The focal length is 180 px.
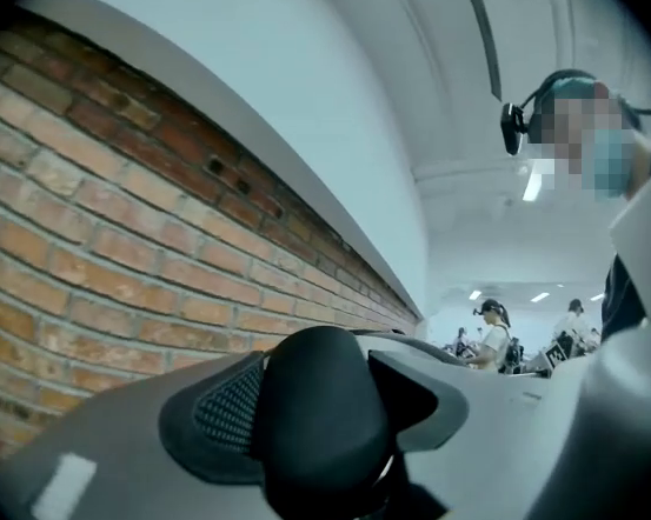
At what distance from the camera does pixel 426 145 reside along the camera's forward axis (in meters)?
1.654

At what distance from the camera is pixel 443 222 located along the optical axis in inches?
114.45

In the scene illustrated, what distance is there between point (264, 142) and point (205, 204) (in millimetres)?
171

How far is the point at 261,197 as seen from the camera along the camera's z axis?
0.420 metres

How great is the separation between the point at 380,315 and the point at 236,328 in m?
0.994

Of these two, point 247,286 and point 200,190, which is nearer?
point 200,190

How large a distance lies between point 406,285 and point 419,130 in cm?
162.8

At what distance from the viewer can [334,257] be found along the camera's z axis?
686 mm

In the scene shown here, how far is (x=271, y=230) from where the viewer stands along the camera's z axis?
0.444 meters

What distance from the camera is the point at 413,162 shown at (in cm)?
176.0

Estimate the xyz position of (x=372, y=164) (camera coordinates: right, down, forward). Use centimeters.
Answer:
(19.6, -39.6, 67.8)

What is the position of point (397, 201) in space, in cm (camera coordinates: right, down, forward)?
(43.1, -35.0, 100.8)

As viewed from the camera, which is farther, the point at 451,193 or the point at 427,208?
the point at 427,208

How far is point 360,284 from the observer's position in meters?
0.874

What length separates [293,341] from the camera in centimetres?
10.6

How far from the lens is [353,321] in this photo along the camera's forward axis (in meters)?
0.810

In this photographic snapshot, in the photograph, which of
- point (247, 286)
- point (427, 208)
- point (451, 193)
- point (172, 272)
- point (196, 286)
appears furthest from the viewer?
point (427, 208)

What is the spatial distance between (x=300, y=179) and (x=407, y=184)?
1.337 meters

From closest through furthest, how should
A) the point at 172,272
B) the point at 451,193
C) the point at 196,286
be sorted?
the point at 172,272
the point at 196,286
the point at 451,193

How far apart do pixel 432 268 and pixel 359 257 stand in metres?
2.676

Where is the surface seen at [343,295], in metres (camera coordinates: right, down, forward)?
(0.075, 0.151, 0.733)

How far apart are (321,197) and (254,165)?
0.189 m
